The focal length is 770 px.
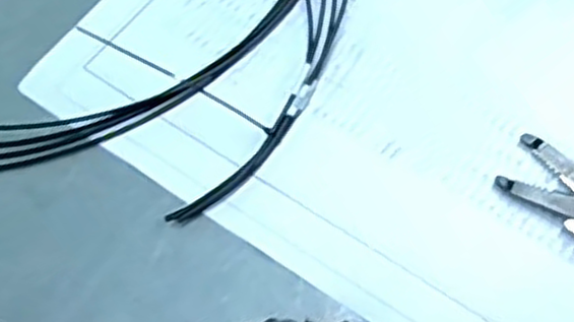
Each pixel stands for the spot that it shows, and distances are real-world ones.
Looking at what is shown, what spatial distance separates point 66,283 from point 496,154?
24.0 centimetres

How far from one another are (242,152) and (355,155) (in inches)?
2.54

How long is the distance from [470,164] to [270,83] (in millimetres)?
127

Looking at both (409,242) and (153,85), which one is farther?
(153,85)

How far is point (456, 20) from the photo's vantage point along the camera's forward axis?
46.3cm

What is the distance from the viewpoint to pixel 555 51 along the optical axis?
441 mm

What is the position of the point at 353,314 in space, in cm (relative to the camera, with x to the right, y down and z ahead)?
(3.4, 7.8, 39.6)

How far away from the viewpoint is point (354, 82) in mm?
457

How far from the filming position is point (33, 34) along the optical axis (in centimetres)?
50.6

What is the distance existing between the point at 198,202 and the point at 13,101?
13.7cm

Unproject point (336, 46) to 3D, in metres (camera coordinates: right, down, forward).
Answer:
(0.031, -0.071, 0.471)

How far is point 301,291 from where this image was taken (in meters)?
0.40

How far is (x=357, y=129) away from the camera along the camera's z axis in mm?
441

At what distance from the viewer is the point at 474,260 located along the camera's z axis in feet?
1.31

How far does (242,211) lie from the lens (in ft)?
1.41

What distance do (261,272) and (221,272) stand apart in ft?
0.07

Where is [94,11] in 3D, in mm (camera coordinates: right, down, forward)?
(-125, -98, 511)

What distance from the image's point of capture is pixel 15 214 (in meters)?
0.45

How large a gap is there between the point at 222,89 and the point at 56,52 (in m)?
0.11
